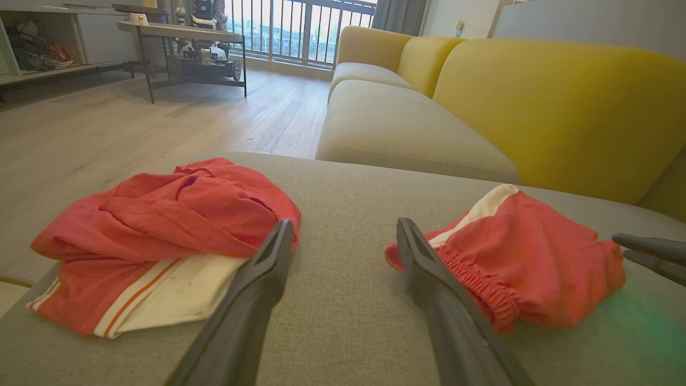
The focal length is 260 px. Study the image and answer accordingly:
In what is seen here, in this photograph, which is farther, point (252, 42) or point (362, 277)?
point (252, 42)

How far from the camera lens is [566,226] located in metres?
0.319

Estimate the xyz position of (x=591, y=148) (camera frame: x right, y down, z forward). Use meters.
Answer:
(0.601, -0.083, 0.605)

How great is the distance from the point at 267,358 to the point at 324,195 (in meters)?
0.212

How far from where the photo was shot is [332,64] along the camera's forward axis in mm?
3115

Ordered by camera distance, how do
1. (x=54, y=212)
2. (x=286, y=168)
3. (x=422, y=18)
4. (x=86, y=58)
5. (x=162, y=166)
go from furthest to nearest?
(x=422, y=18), (x=86, y=58), (x=162, y=166), (x=54, y=212), (x=286, y=168)

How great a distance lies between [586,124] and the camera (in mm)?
588

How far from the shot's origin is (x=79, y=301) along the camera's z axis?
19.0cm

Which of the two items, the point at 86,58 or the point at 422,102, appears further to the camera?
the point at 86,58

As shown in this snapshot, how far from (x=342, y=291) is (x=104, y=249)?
0.675ft

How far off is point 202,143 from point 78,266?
45.75 inches

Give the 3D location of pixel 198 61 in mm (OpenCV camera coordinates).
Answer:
(-1219, -1047, 2221)

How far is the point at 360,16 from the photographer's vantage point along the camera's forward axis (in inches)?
112.91

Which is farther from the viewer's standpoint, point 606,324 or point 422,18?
point 422,18

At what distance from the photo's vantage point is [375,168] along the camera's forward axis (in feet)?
1.533

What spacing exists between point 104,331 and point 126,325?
0.014 m

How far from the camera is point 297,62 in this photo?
10.285ft

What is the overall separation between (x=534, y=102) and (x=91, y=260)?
0.952 m

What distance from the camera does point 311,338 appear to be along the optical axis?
20.0cm

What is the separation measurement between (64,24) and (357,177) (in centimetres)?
222.2

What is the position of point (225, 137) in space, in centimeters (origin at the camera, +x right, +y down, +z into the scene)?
(-59.2, -23.6, 134.1)

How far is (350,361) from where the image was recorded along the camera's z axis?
0.624 feet

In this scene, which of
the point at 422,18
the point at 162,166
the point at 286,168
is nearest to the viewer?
the point at 286,168
